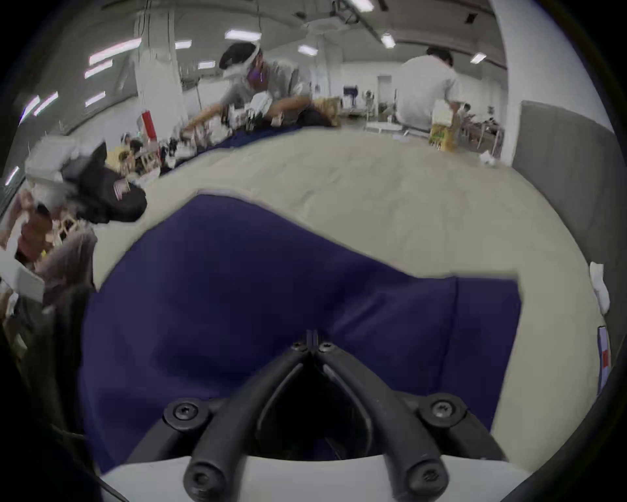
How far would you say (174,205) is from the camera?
0.34m

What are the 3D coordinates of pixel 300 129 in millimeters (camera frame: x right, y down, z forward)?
(-77, -702, 926)

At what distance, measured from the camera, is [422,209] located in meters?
0.23

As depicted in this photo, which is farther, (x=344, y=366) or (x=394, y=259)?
(x=394, y=259)

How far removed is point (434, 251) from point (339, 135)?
700mm

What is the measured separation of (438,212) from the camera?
0.22m

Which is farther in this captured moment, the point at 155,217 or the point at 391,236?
the point at 155,217

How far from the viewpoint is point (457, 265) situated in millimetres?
154

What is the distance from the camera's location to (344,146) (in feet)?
1.65

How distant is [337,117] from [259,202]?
1.51 meters

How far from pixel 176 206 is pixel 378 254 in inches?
16.08

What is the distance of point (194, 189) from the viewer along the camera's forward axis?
0.39 metres

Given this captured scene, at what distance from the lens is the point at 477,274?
5.59 inches

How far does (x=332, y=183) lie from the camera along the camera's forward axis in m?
0.30

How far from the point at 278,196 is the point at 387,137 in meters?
0.63

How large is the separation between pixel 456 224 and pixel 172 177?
89.0cm

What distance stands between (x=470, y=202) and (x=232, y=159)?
674mm

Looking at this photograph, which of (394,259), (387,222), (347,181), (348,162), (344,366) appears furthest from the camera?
(348,162)

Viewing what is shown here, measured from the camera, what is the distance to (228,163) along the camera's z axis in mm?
509

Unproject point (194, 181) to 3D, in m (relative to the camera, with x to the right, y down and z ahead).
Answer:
(-0.342, -0.201, 0.440)

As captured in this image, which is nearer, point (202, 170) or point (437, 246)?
point (437, 246)

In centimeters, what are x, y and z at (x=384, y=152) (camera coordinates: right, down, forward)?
(19.8, -27.6, 44.7)

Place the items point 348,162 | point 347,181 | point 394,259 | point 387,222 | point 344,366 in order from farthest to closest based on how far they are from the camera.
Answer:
point 348,162, point 347,181, point 387,222, point 394,259, point 344,366
